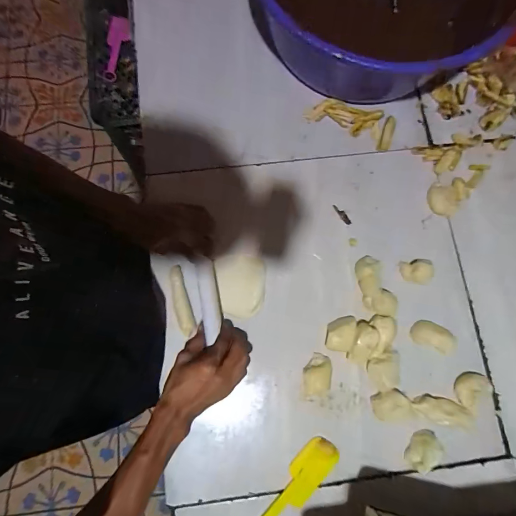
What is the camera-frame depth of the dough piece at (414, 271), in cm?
49.4
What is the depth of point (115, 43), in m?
0.742
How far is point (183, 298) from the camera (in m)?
0.479
